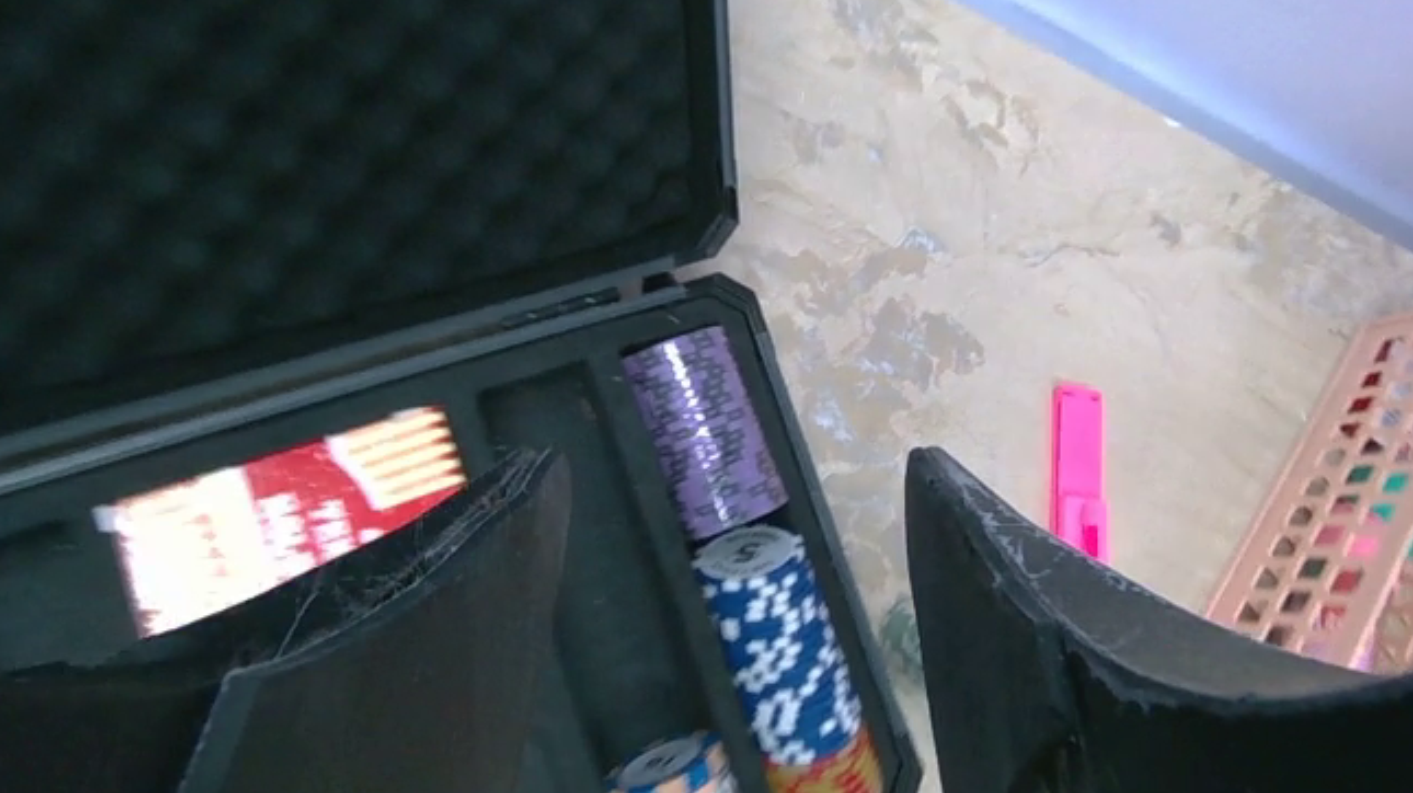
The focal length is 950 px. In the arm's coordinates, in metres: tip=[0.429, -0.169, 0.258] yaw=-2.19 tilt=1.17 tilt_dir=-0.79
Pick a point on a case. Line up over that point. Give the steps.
Case: at (288, 180)
Going straight down, the gripper lands at: (521, 551)
Error right in the image ~ -0.090 m
Error up in the image ~ 0.104 m
Image right, in the arm's axes = (cos(yaw), sin(yaw)) = (cos(-2.19), sin(-2.19)) = (-0.580, -0.814)
Image up, in the arm's axes = (-sin(yaw), cos(yaw)) = (0.814, -0.580)
Move = error right * image right + error up * image up = -0.090 * (-0.580, -0.814) + 0.104 * (0.814, -0.580) = (0.137, 0.013) m
New position = tip + move = (0.429, -0.169) + (0.137, 0.013) = (0.566, -0.156) m
Length of the move = sqrt(0.137**2 + 0.013**2) = 0.138 m
Lined up to begin with (within 0.02 m)? 0.138 >= 0.02, so no
